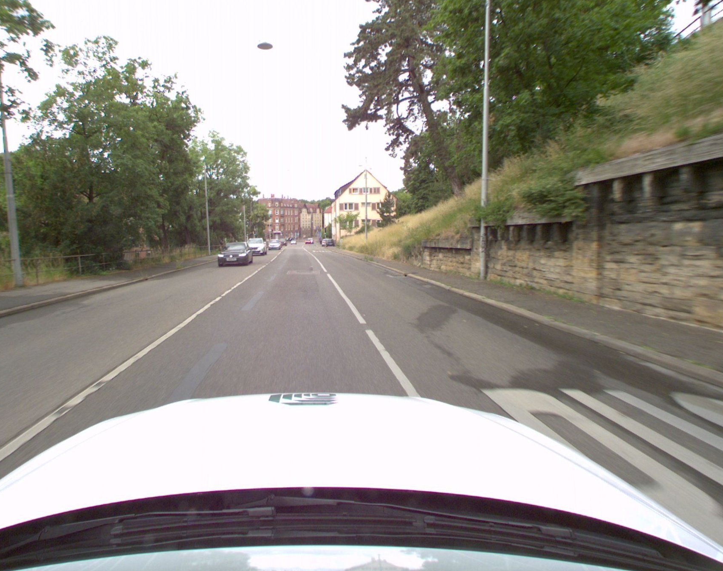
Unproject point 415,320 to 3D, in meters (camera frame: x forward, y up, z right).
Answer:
(7.89, -0.61, 0.90)

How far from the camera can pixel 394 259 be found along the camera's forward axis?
1026 inches

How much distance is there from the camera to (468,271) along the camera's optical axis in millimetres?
15180

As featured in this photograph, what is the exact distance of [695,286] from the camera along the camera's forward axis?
23.4ft

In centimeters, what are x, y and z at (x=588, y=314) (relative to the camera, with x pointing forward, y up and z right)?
(822, -45, 393)

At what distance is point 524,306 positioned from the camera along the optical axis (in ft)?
30.3

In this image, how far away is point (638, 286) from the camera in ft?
26.7

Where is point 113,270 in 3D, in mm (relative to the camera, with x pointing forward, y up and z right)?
(18120, 647, -11899)

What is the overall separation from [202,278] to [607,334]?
1349 centimetres

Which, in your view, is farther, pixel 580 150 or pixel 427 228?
pixel 427 228

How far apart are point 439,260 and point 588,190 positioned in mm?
9300

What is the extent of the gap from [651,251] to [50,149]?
20.6 metres

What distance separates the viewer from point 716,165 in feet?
21.8

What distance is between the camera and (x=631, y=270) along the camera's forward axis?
8.34m

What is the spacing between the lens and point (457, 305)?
9872 millimetres

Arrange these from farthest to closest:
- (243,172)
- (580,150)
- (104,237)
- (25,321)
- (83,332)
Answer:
(243,172) → (104,237) → (580,150) → (25,321) → (83,332)

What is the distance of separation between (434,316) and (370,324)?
1.62 meters

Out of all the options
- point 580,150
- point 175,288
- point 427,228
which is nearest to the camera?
point 580,150

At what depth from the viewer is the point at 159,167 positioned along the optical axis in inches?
977

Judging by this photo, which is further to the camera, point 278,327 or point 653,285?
point 653,285

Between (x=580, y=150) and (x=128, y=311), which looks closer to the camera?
(x=128, y=311)

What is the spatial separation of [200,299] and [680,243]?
9.71 meters

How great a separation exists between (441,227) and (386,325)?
11.1 metres
